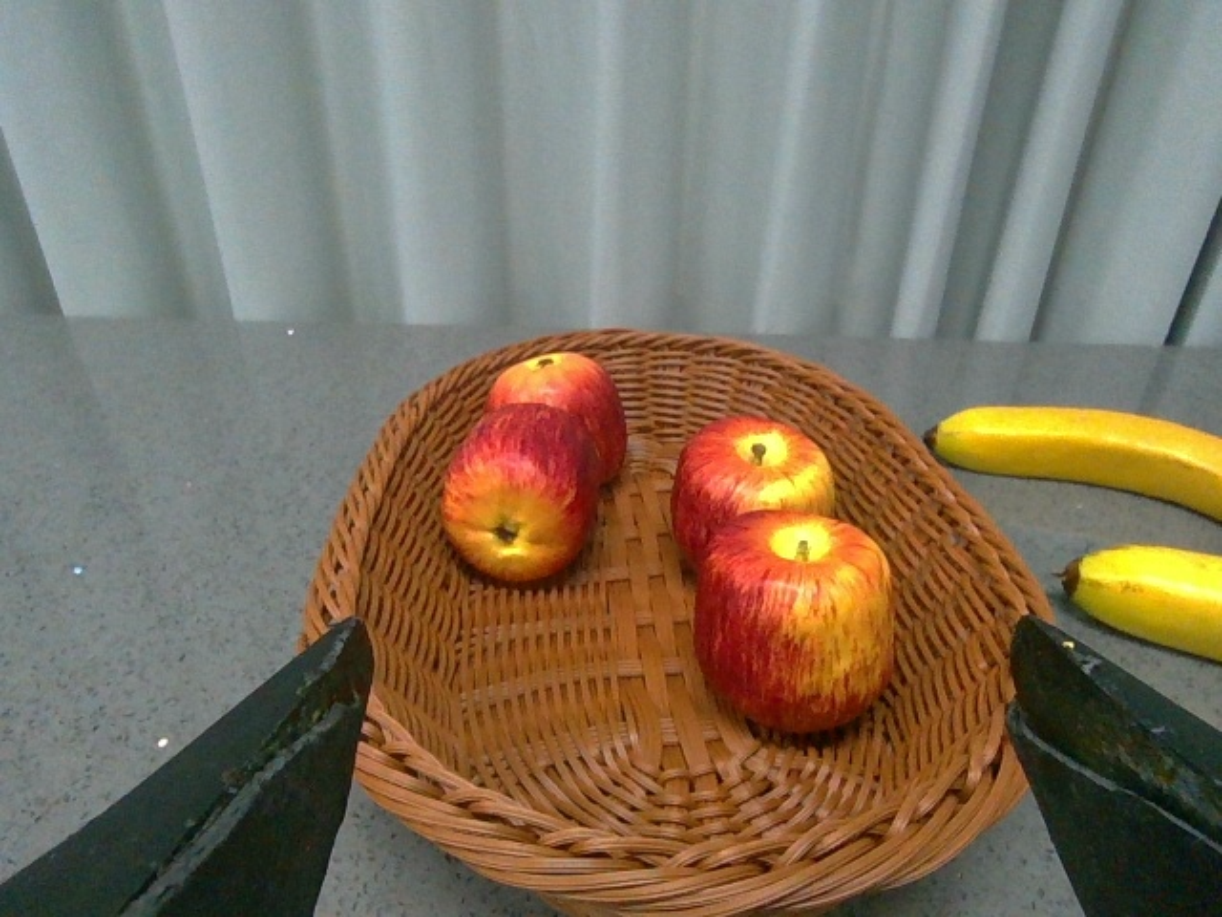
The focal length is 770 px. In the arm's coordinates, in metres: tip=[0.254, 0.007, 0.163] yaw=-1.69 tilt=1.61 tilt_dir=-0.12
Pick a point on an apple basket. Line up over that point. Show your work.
Apple basket: pixel (573, 669)
Spot straight below the gripper: below the image
Error right in the image ≈ -0.020 m
Error up in the image ≈ 0.140 m
Image right, in the arm's axes = (cos(yaw), sin(yaw)) = (cos(-1.69), sin(-1.69)) = (-0.119, -0.993)
Image up, in the arm's axes = (-sin(yaw), cos(yaw)) = (0.993, -0.119)
Move = error right × image right + error up × image up = -0.020 × (-0.119, -0.993) + 0.140 × (0.993, -0.119) = (0.141, 0.003) m
New position = tip + move = (0.254, 0.007) + (0.141, 0.003) = (0.395, 0.010) m
Distance to move = √(0.141² + 0.003²) = 0.141 m
Lined up already (within 0.02 m)? 0.141 ≥ 0.02, so no
